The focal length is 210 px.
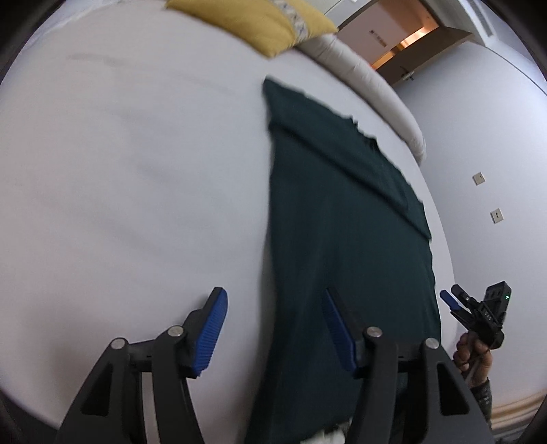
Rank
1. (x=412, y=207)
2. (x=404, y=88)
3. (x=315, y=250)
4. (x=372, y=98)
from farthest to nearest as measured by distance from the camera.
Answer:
(x=404, y=88) → (x=372, y=98) → (x=412, y=207) → (x=315, y=250)

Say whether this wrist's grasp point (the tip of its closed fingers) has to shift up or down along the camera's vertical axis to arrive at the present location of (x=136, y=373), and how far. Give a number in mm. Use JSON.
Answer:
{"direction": "down", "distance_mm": 20}

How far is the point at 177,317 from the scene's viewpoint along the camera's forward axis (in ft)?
0.347

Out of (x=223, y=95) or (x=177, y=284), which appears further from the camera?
(x=223, y=95)

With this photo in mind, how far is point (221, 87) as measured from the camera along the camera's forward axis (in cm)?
20.3

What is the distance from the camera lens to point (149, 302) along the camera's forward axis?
99mm

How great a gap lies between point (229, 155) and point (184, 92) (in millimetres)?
99

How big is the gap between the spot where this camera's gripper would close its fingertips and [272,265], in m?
0.028

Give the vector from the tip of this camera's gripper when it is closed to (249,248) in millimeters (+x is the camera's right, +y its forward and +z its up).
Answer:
(-17, 20, 26)

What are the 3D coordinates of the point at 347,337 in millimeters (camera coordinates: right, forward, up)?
(30, 75, -42)

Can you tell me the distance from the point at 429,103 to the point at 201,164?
207.2cm

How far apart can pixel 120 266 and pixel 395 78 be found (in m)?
2.367

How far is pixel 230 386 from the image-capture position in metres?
0.105

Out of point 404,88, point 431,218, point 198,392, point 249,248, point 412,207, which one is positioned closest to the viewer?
point 198,392

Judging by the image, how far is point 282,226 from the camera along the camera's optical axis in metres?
0.173

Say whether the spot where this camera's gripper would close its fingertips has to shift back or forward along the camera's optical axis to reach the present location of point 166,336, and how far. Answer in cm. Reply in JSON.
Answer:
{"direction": "back", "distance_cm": 6.0}

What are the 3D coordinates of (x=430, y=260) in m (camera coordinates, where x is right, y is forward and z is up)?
(0.356, 0.375, -0.056)

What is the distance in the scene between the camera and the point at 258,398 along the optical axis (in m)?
0.110

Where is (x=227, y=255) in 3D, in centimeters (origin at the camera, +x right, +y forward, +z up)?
(-3.1, 13.9, -1.3)

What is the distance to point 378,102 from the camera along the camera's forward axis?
0.625 metres

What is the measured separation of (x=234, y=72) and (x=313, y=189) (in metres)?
0.217

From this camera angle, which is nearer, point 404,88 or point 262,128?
point 262,128

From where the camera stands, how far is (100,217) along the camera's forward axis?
0.095 m

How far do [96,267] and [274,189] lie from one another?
0.502 feet

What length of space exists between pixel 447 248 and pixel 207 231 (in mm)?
763

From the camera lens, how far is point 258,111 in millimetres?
223
